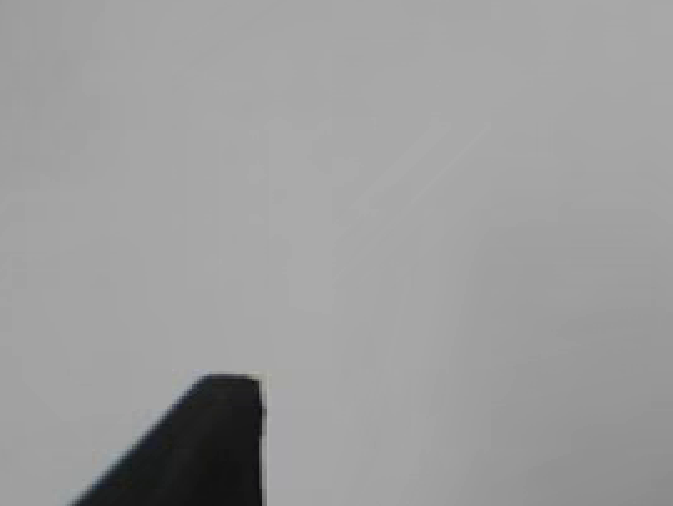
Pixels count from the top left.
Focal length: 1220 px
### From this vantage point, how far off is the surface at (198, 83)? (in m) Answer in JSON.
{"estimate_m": 0.47}

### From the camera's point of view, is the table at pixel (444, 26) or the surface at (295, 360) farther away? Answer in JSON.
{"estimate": "table at pixel (444, 26)"}

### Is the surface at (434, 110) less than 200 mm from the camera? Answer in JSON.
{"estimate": false}

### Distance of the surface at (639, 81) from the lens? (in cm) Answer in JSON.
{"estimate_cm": 46}

